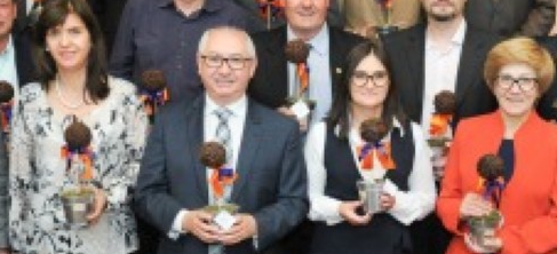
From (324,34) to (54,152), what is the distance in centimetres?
120

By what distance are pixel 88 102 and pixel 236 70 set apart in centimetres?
51

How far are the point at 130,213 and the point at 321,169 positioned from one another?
69cm

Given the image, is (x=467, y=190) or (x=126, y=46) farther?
(x=126, y=46)

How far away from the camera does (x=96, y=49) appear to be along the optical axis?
353 cm

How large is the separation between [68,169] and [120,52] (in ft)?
2.97

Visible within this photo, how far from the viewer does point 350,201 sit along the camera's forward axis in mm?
3490

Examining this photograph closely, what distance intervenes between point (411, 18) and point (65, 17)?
66.4 inches

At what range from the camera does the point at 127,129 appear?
3.54 meters

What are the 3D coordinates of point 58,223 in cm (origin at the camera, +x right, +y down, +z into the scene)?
(-73, 33, 346)

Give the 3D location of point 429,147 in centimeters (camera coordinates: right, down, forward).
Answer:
(55, 7, 370)

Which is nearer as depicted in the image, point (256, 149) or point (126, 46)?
point (256, 149)

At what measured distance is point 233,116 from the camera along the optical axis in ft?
11.6

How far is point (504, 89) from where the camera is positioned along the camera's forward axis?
3.37m

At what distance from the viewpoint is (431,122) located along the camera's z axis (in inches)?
146

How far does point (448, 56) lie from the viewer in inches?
154

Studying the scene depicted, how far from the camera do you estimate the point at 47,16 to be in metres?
3.47

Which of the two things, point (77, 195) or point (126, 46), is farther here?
point (126, 46)

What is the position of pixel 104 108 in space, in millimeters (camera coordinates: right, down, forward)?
(-587, -63, 3508)

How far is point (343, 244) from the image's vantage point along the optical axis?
3533 millimetres

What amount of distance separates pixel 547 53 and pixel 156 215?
1430 mm
